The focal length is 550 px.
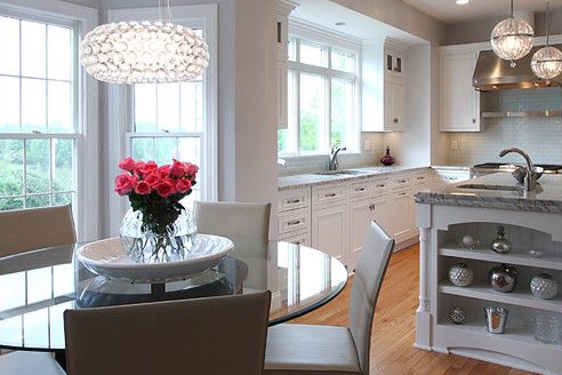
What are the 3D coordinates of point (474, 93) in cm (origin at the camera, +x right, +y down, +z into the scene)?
(237, -116, 662)

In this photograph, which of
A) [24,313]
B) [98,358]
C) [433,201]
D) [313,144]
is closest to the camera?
[98,358]

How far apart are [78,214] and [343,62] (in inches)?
142

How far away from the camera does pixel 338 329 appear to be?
230 centimetres

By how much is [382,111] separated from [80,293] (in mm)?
4861

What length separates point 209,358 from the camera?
4.42 feet

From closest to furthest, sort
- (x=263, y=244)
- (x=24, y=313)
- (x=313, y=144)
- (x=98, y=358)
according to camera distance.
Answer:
(x=98, y=358) → (x=24, y=313) → (x=263, y=244) → (x=313, y=144)

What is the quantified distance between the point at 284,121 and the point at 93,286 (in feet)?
7.94

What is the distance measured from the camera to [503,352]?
3079 mm

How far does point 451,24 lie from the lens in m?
6.99

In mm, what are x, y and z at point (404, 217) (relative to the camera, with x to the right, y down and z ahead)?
(1378, 322, 6127)

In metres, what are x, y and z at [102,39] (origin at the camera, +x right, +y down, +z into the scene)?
(-0.71, -0.59, 2.18)

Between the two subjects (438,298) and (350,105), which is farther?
(350,105)

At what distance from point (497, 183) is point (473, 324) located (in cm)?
94

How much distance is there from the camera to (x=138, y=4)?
3.65 metres

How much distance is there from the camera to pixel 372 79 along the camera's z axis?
6.32m

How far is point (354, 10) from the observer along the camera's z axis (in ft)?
16.0

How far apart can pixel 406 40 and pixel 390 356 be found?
4242mm

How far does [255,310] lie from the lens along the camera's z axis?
1.34 meters

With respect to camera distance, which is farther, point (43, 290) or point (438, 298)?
point (438, 298)

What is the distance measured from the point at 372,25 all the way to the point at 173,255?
4.16 meters

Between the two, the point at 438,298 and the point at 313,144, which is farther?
the point at 313,144

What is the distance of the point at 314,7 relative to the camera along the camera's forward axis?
15.5ft
